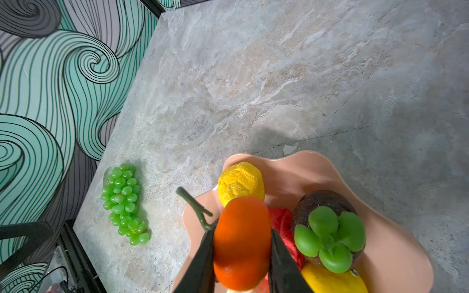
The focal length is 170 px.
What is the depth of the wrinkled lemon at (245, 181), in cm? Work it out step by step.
Real size ≈ 5.0 cm
Opposite edges: (218, 185), (262, 180)
Size in pixels = sqrt((262 - 218)^2 + (185 - 180)^2) = 44 px
Distance from the camera = focal length * real size / size in pixels = 170 * 5.0 / 44 = 19.3 cm
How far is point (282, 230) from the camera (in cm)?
16.2
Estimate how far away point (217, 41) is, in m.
0.386
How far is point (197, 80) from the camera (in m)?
0.386
